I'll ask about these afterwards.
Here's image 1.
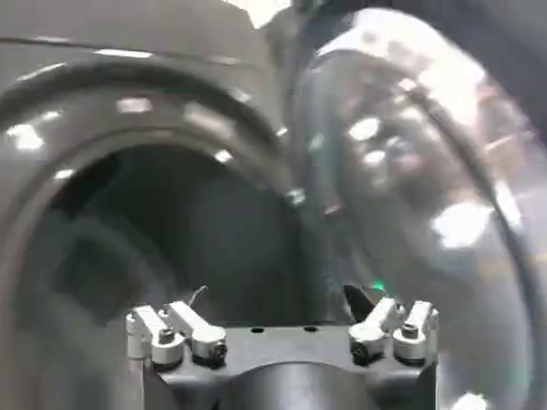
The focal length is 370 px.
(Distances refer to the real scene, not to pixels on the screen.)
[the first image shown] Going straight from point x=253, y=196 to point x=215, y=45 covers 0.248 m.
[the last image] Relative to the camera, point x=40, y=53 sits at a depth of 0.367 m.
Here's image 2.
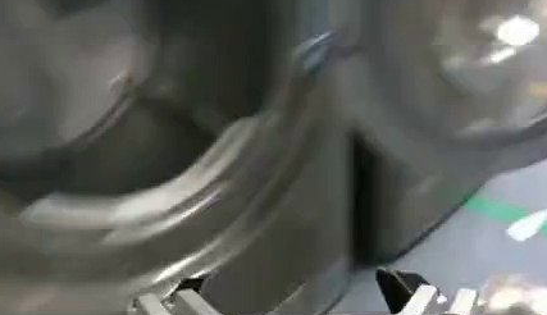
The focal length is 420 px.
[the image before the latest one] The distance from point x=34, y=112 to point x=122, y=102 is 0.101 m.
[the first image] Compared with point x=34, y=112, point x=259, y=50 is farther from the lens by 0.325 m.
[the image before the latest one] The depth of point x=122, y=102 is 0.427 m.
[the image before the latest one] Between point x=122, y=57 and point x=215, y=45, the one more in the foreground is point x=122, y=57.
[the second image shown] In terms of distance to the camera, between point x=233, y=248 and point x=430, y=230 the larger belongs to point x=430, y=230.
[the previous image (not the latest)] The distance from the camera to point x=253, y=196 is 0.555 m.
